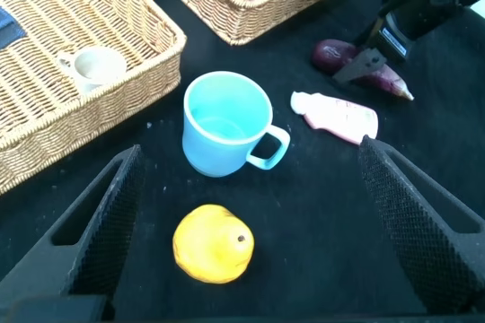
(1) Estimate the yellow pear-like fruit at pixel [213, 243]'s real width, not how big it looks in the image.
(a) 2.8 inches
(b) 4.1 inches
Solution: a
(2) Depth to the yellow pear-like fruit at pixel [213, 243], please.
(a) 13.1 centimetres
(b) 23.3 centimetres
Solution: b
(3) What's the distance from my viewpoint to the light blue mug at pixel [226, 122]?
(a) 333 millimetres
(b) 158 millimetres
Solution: a
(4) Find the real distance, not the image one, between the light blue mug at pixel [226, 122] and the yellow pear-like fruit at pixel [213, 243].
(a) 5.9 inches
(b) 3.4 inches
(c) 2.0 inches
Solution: a
